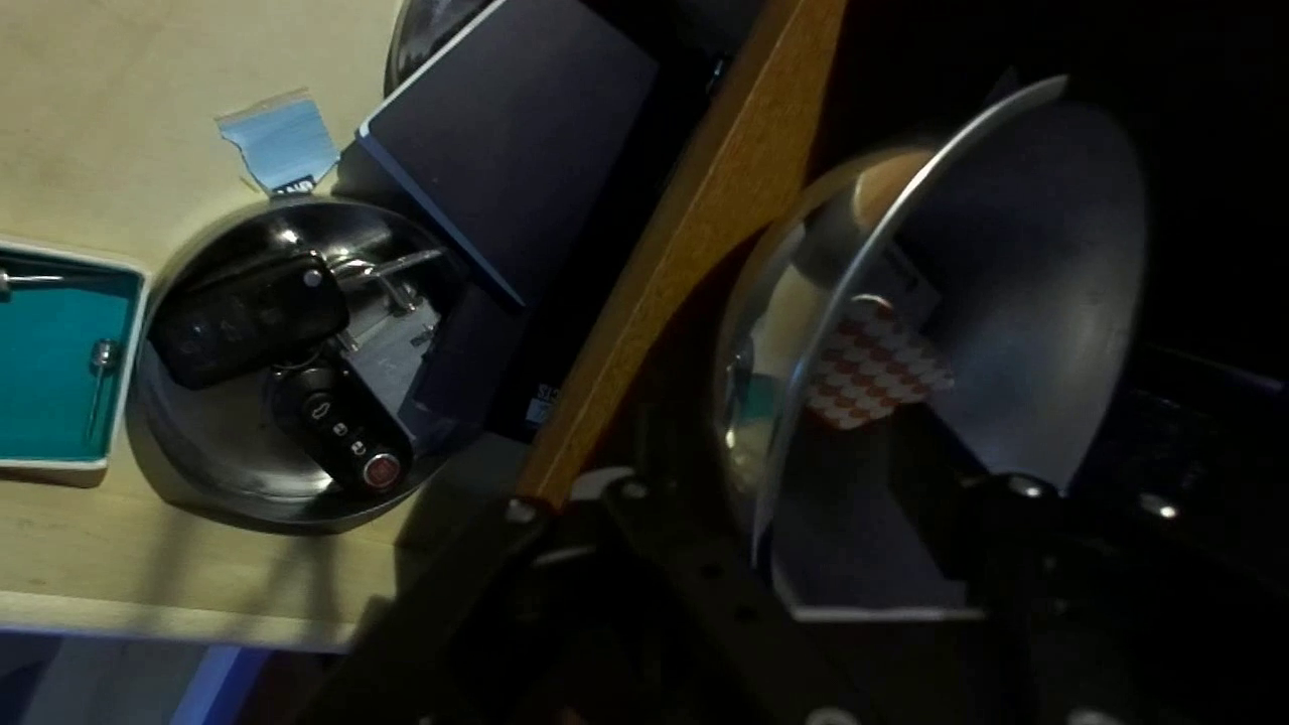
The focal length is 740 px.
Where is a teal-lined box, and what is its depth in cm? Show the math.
Pixel: (61, 374)
Endpoints: (64, 470), (74, 255)
Apparent span = √((74 - 64)² + (470 - 255)²) = 215 px
Physical span ≈ 7.2 cm
Depth = focal length × physical span / apparent span = 740 × 7.2 / 215 = 24.8 cm
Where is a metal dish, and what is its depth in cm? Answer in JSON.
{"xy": [292, 502], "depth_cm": 31.1}
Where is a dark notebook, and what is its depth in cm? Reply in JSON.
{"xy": [514, 130], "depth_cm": 29.7}
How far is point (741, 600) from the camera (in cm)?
9.0
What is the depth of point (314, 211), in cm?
27.5
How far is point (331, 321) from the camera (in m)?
0.281
